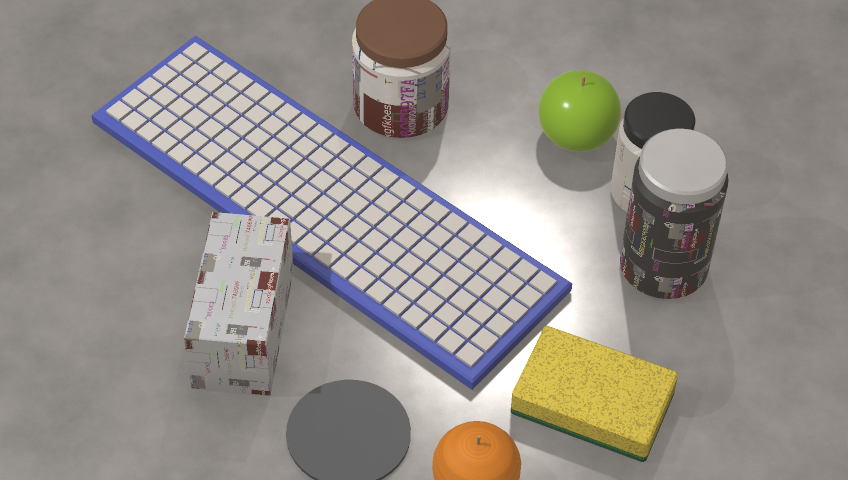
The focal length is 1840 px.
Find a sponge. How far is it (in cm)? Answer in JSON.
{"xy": [594, 393], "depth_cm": 143.0}
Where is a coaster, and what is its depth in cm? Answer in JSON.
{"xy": [348, 432], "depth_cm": 143.4}
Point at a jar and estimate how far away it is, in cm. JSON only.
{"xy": [674, 213], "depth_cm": 143.0}
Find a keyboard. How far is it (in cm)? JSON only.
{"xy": [337, 209], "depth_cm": 155.5}
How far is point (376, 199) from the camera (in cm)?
156.7
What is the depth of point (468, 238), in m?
1.54
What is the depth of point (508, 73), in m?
1.68
